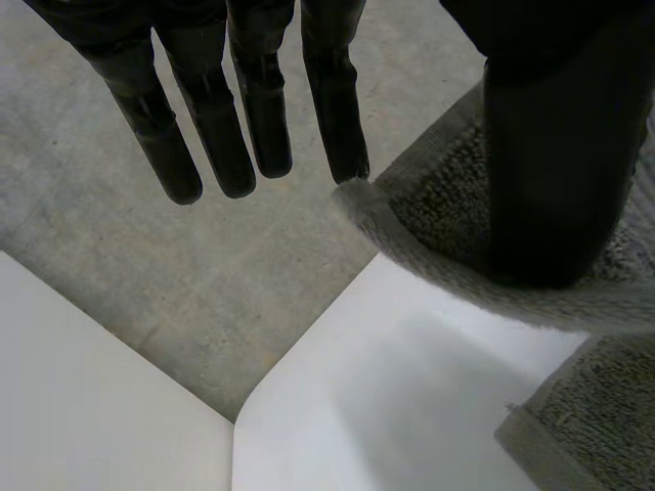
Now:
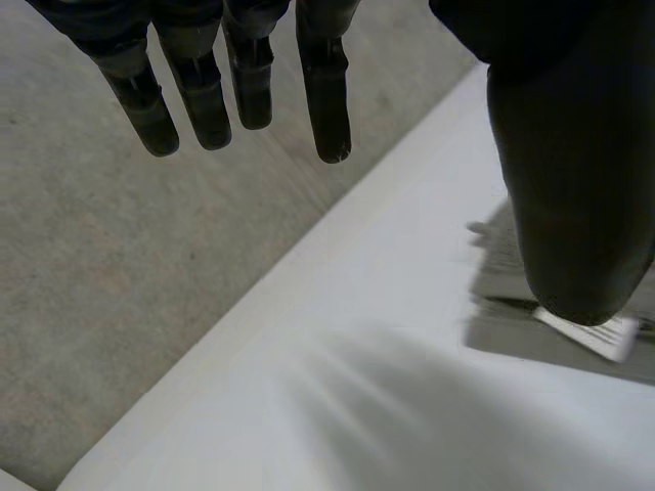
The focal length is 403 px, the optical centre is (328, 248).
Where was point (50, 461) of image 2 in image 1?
[228, 385]
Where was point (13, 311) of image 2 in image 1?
[181, 213]
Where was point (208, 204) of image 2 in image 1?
[383, 81]
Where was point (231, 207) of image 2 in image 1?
[411, 85]
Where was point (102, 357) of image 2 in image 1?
[274, 270]
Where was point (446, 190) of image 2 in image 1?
out of view
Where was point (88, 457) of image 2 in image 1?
[268, 382]
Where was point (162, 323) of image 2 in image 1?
[336, 231]
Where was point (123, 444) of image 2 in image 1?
[313, 364]
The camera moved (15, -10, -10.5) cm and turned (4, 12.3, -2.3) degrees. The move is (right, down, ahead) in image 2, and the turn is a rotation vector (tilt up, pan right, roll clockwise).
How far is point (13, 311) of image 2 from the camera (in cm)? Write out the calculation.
Same point in image 1: (181, 213)
Lens distortion: small
Without the rotation = (181, 213) rotated by (-4, -12.3, 2.3) degrees = (75, 231)
Shift in y = 231 − 311 = -80 px
Pixels from centre = 231 − 248 = -17 px
Depth = (focal length × move down − pixels from centre × move ahead) ÷ shift = (403 × (-10) − (-17) × (-10.5)) ÷ (-80) = (-4030 − 178.5) ÷ (-80) = -4208.5 ÷ (-80) = 52.6 cm
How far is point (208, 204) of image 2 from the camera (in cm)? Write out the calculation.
Same point in image 1: (383, 81)
Lens distortion: small
Without the rotation = (383, 81) rotated by (-4, -12.3, 2.3) degrees = (302, 115)
Shift in x = 302 − 208 = 94 px
Pixels from centre = 302 − 328 = -26 px
Depth = (focal length × move right − pixels from centre × move ahead) ÷ shift = (403 × 15 − (-26) × (-10.5)) ÷ 94 = (6045 − 273) ÷ 94 = 5772 ÷ 94 = 61.4 cm
